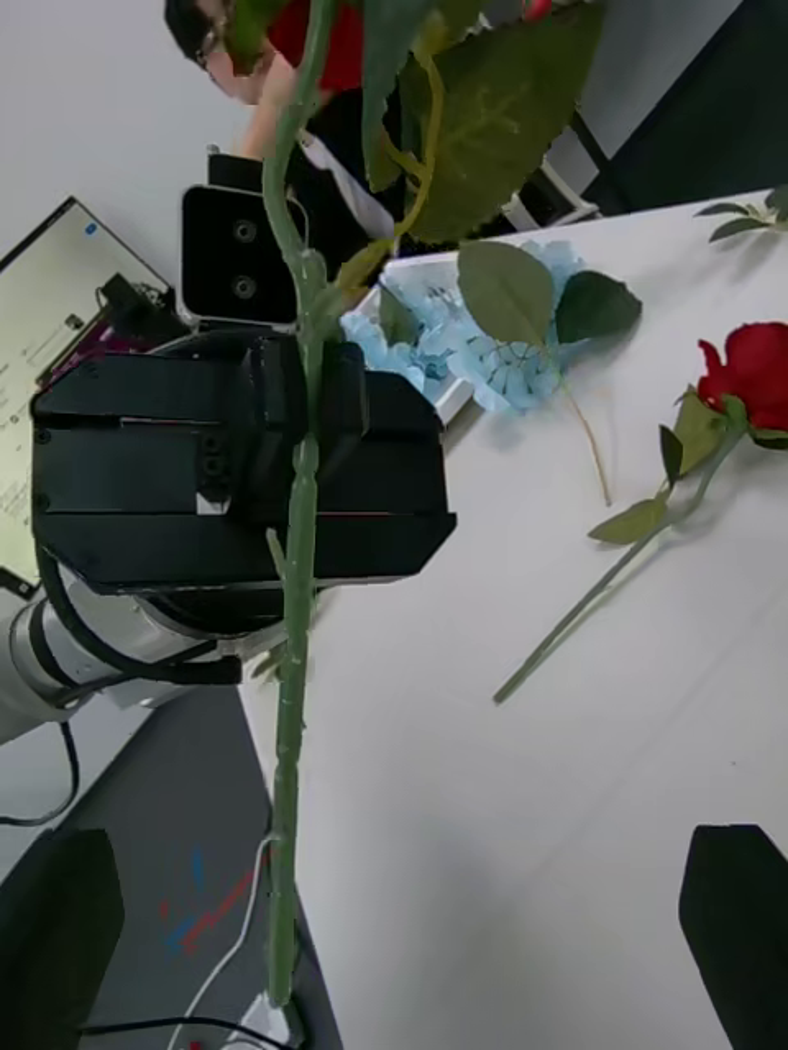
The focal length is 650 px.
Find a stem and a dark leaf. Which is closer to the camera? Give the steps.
Stem: at (734, 435), depth ~ 42.8 cm
Dark leaf: at (590, 304), depth ~ 62.7 cm
Comparison: 42.8 < 62.7
Closer: stem
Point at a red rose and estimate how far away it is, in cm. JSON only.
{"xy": [755, 366], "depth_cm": 38.1}
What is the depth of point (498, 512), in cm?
59.6
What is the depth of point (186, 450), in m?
0.183
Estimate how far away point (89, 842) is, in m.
0.099
